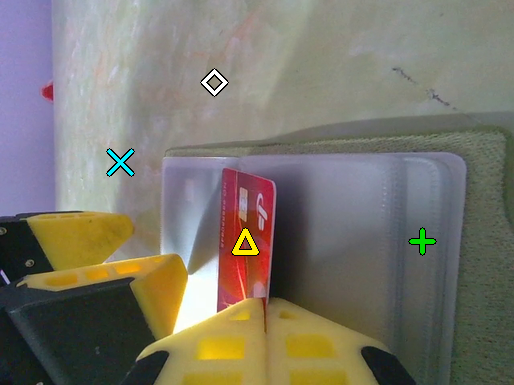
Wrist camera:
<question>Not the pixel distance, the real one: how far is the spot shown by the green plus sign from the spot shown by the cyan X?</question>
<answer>About 23.0 cm.</answer>
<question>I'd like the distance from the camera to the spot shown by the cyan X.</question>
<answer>The depth is 24.7 cm.</answer>
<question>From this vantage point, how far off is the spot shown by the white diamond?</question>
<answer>Its depth is about 14.5 cm.</answer>
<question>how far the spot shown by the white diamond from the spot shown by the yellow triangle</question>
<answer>Approximately 7.9 cm.</answer>
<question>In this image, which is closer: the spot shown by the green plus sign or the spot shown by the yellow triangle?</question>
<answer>The spot shown by the green plus sign sits closer.</answer>
